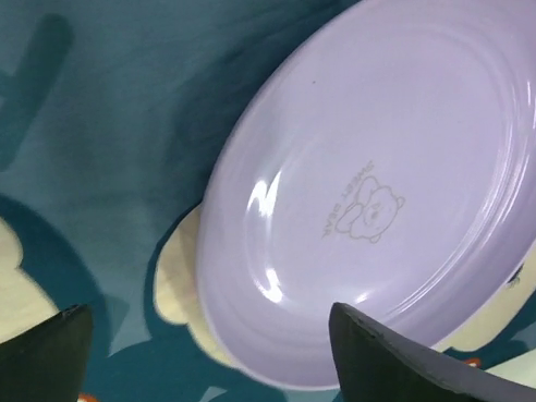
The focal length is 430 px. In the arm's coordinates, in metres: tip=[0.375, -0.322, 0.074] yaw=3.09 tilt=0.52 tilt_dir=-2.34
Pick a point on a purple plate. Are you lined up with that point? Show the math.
Purple plate: at (378, 185)
Going straight down, the gripper lands at: (171, 255)
Offset right in the image ≈ 0.103 m
Offset up in the image ≈ 0.021 m
Image right, in the arm's axes = (cos(yaw), sin(yaw)) = (cos(3.09), sin(3.09)) = (-0.999, 0.052)
Image up, in the arm's axes = (-sin(yaw), cos(yaw)) = (-0.052, -0.999)
Move = offset right · image right + offset up · image up = 0.103 · (-0.999, 0.052) + 0.021 · (-0.052, -0.999) = (-0.104, -0.016) m
New position = tip + move = (0.375, -0.322) + (-0.104, -0.016) = (0.271, -0.338) m
Length of the move = √((-0.104)² + (-0.016)²) = 0.105 m
Lined up (within 0.02 m)? 0.105 ≥ 0.02, so no
